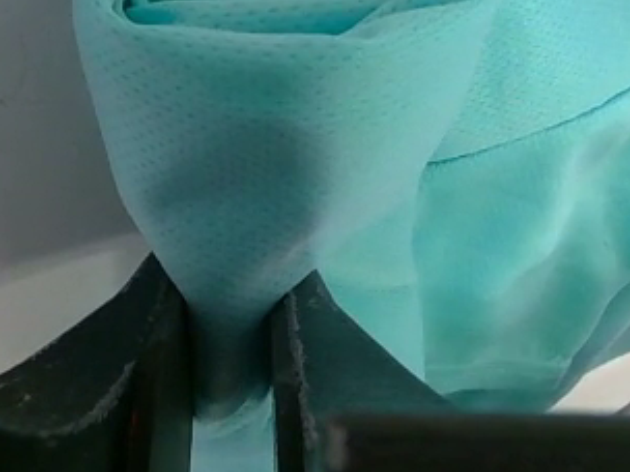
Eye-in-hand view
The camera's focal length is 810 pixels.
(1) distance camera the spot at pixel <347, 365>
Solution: approx. 3.5 in
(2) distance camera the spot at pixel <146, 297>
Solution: approx. 4.3 in
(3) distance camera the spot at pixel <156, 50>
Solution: approx. 3.9 in
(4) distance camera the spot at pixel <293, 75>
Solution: approx. 4.0 in
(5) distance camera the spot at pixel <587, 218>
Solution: approx. 8.9 in
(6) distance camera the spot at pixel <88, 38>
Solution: approx. 4.1 in
